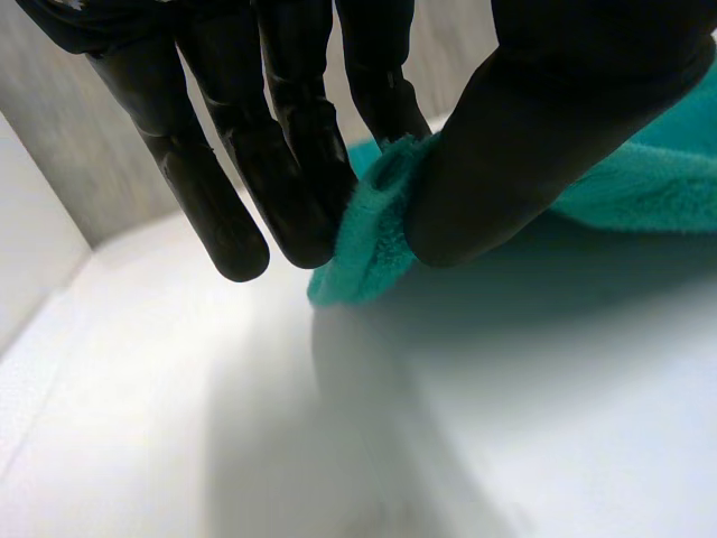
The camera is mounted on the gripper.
Give the depth of the point at column 21, row 210 relative to the camera. No need to be exact. 49cm
Find the distance between the point at column 3, row 189 and the camera. No need to be exact. 47cm
what is distance of the point at column 511, row 443 to the camera
No need to be exact. 17cm
Which is at a greater distance from the camera, the point at column 271, row 415 or the point at column 139, row 220? the point at column 139, row 220
From the camera, how far is the point at column 568, row 235? No need to be exact. 27cm
Give me the depth of the point at column 140, row 326. No need to be exact. 36cm
dist the point at column 140, row 326 to the point at column 271, row 415? No need to be exact. 19cm
Can you measure the point at column 568, row 235 to the point at column 3, row 189? No need to be exact. 55cm
